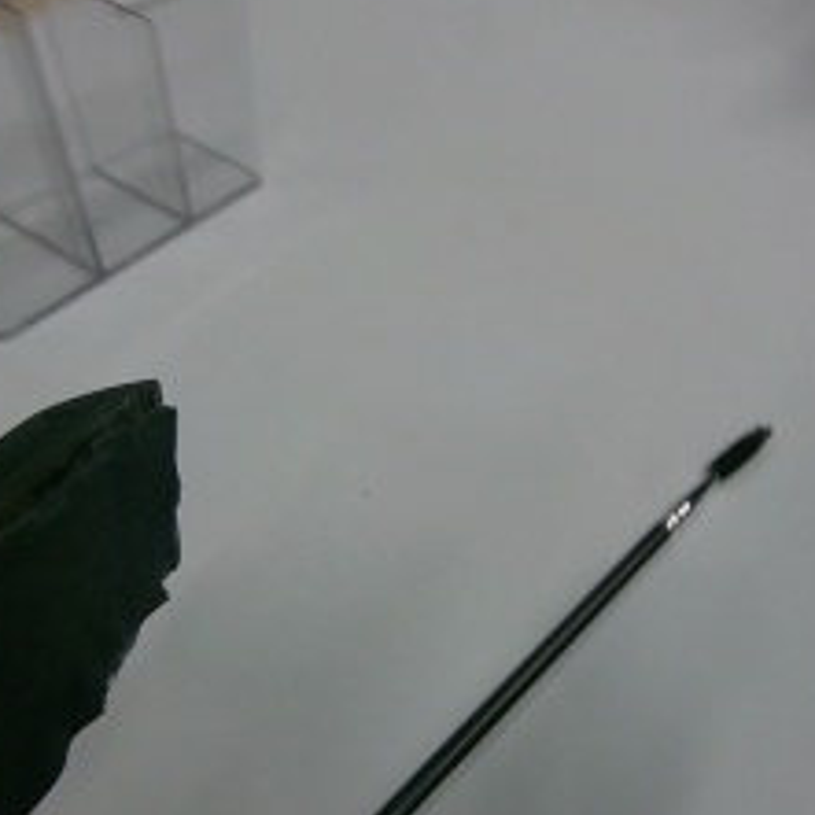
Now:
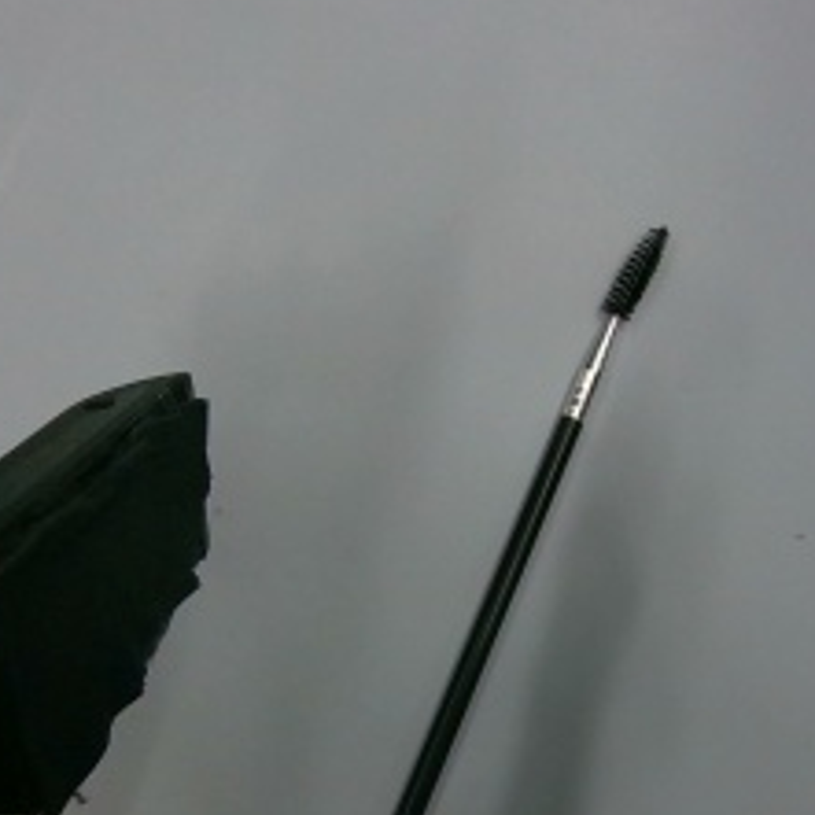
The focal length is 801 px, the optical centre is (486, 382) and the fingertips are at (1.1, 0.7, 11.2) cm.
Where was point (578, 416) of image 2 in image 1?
[670, 529]
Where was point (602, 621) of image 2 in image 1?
[628, 714]
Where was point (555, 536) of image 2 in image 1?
[615, 618]
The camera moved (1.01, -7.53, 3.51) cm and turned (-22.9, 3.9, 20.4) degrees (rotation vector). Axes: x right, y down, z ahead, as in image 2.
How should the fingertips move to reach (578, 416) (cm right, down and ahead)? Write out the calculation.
In image 1: (670, 529)
Lens distortion: small
Corrected for the turn = (670, 529) rotated by (22.9, -3.9, -20.4) degrees = (600, 146)
Shift in y = 146 − 416 = -270 px
Pixels from centre = 146 − 382 = -236 px
Depth = (focal length × move down − pixels from centre × move ahead) / shift = (801 × (-7.53) − (-236) × 3.51) / (-270) = (-6031.53 − (-828.36)) / (-270) = -5203.17 / (-270) = 19.3 cm
Right of the camera = (x − centre x) × depth / focal length = (578 − 486) × 19.3 / 801 = 2.2 cm
Down from the camera = (y − centre y) × depth / focal length = (416 − 382) × 19.3 / 801 = 0.8 cm
From the fingertips = (right, down, depth) − fingertips = (2.2, 0.8, 19.3) − (1.1, 0.7, 11.2) = (1.1, 0.1, 8.1) cm
Between the fingers? no
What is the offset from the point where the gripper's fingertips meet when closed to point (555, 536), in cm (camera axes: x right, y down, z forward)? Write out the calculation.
In image 1: (615, 618)
Lens distortion: small
Corrected for the turn = (615, 618) rotated by (22.9, -3.9, -20.4) degrees = (573, 249)
Shift in y = 249 − 536 = -287 px
Pixels from centre = 249 − 382 = -133 px
Depth = (focal length × move down − pixels from centre × move ahead) / shift = (801 × (-7.53) − (-133) × 3.51) / (-287) = (-6031.53 − (-466.83)) / (-287) = -5564.7 / (-287) = 19.4 cm
Right of the camera = (x − centre x) × depth / focal length = (555 − 486) × 19.4 / 801 = 1.7 cm
Down from the camera = (y − centre y) × depth / focal length = (536 − 382) × 19.4 / 801 = 3.7 cm
From the fingertips = (right, down, depth) − fingertips = (1.7, 3.7, 19.4) − (1.1, 0.7, 11.2) = (0.6, 3.0, 8.2) cm
Between the fingers? no
